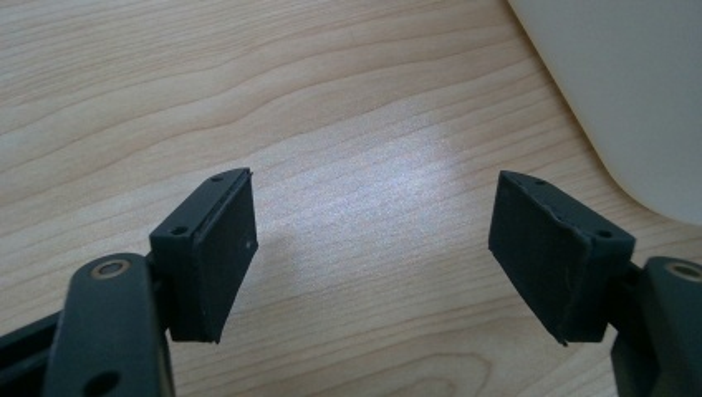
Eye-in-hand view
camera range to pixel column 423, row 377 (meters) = 0.12
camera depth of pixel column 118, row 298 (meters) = 0.06
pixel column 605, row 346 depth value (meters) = 0.12
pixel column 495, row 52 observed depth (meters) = 0.16
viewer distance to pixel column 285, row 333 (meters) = 0.12
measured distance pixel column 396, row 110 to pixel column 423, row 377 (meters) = 0.10
